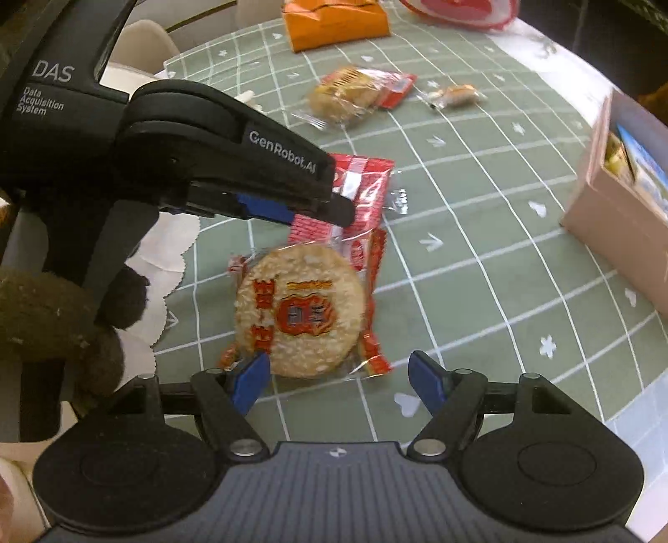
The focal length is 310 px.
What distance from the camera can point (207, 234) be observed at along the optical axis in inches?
9.41

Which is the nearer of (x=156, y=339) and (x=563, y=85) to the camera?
(x=156, y=339)

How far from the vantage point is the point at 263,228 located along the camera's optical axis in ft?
0.76

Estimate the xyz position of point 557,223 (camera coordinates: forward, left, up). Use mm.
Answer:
(197, -172, 47)

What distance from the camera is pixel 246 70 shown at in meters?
0.36

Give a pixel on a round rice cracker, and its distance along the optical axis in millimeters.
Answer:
[299, 311], 146 millimeters

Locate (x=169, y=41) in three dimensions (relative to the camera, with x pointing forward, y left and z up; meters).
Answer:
(0.742, 0.606, 0.870)

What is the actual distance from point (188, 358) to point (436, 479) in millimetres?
192

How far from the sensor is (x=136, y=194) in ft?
0.31

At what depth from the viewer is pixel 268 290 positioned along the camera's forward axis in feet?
0.49

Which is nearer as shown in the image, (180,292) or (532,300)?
(532,300)

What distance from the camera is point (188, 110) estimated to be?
70mm

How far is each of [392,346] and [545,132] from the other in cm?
27.1

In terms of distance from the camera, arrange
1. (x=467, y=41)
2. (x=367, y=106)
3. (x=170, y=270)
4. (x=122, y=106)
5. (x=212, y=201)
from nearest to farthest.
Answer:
(x=122, y=106) → (x=212, y=201) → (x=170, y=270) → (x=367, y=106) → (x=467, y=41)

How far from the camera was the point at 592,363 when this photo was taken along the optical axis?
15.3 centimetres

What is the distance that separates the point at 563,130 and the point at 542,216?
0.14 metres

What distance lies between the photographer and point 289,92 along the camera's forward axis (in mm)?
315

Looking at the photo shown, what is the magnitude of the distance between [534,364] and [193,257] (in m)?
0.26
